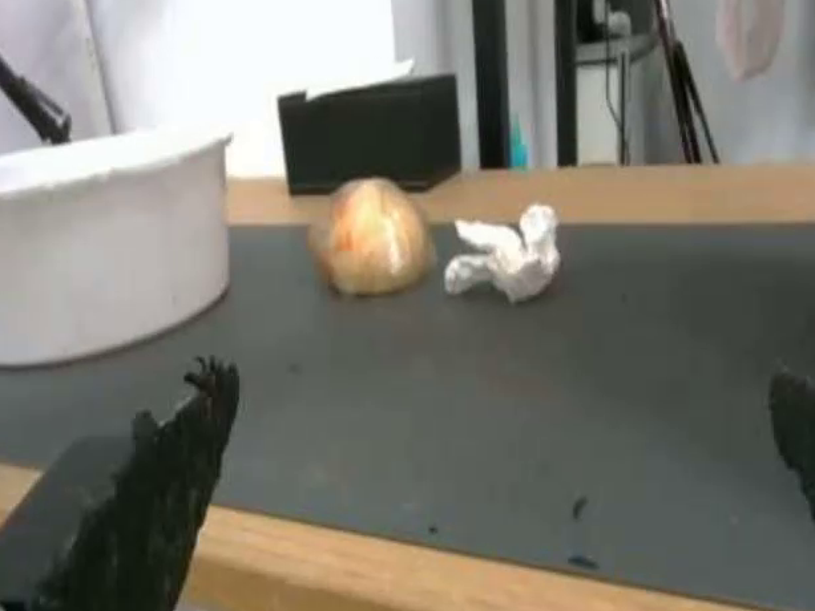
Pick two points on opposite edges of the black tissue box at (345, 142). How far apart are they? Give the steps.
Physical span ≈ 23.6 cm
Edge pixels: (284, 149), (457, 130)
Span in the image = √((457 − 284)² + (149 − 130)²) = 174 px
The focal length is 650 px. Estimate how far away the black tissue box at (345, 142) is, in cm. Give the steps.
Depth = focal length × physical span ÷ span in the image = 650 × 23.6 ÷ 174 = 88.2 cm
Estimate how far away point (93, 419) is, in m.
0.361
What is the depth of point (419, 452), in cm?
30.9
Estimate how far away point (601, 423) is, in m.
0.314
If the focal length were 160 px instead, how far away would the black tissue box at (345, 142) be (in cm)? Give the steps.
Depth = focal length × physical span ÷ span in the image = 160 × 23.6 ÷ 174 = 21.7 cm
